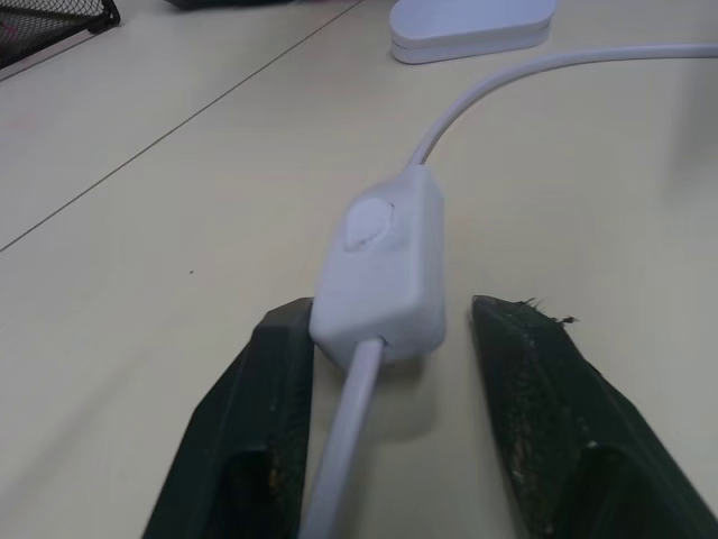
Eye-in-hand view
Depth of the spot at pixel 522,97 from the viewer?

about 16.4cm

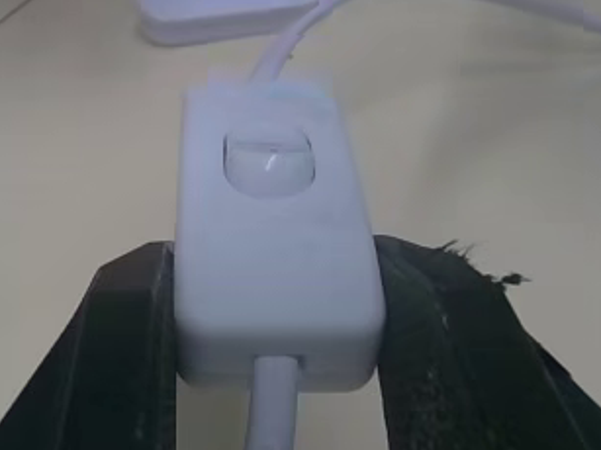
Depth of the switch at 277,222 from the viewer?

about 9.5cm

